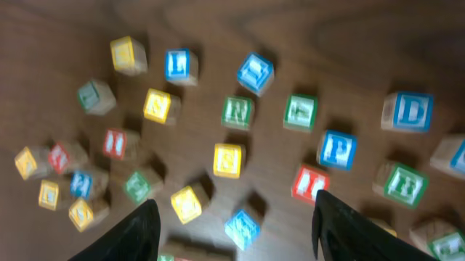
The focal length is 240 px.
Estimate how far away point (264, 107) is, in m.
0.281
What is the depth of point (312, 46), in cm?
27.0
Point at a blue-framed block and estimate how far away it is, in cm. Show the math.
Position in the image: (336, 156)
Edges: (333, 167), (342, 132)
Apparent span = sqrt((342 - 333)**2 + (167 - 132)**2) = 36 px
Physical span ~ 3.5 cm
Depth = focal length * physical span / apparent span = 240 * 3.5 / 36 = 23.3 cm
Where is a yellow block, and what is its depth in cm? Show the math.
Position in the image: (184, 201)
Edges: (179, 191), (194, 218)
Apparent span = sqrt((194 - 179)**2 + (218 - 191)**2) = 31 px
Physical span ~ 3.5 cm
Depth = focal length * physical span / apparent span = 240 * 3.5 / 31 = 27.1 cm
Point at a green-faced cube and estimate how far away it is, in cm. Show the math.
Position in the image: (302, 104)
Edges: (297, 129), (303, 95)
Apparent span = sqrt((303 - 297)**2 + (129 - 95)**2) = 35 px
Physical span ~ 3.6 cm
Depth = focal length * physical span / apparent span = 240 * 3.6 / 35 = 24.7 cm
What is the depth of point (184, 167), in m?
0.301
